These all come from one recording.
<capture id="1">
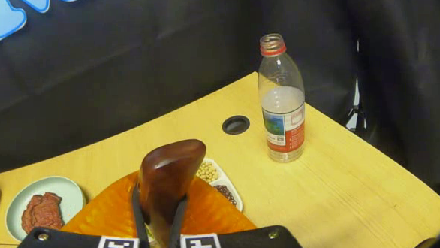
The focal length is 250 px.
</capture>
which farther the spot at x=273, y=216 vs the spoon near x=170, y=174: the spot at x=273, y=216
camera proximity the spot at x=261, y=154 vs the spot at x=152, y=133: the spot at x=261, y=154
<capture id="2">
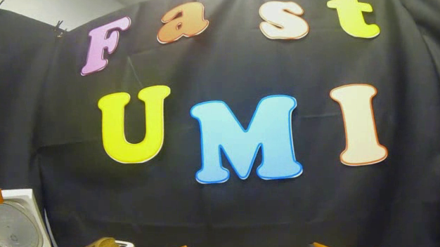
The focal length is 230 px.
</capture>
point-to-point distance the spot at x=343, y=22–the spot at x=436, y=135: 63.9 cm
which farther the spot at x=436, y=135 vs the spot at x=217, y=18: the spot at x=217, y=18
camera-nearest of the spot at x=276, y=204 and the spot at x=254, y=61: the spot at x=276, y=204
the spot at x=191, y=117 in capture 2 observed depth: 78.6 cm
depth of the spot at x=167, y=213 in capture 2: 72.9 cm
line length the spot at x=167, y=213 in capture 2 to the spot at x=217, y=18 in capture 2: 89.8 cm
